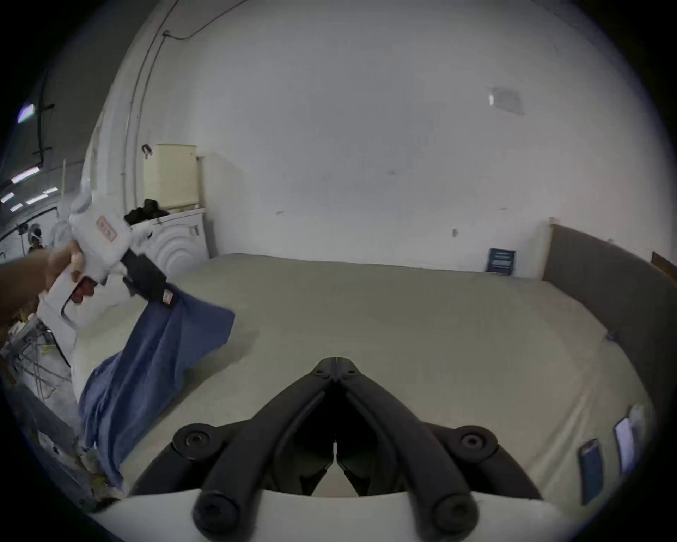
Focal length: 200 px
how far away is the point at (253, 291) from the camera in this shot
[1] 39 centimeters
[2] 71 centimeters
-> [2]
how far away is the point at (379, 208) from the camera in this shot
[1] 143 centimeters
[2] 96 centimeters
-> [2]
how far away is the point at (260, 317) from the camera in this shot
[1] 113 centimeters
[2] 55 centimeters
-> [2]
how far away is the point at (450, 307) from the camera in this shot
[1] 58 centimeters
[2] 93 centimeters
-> [1]
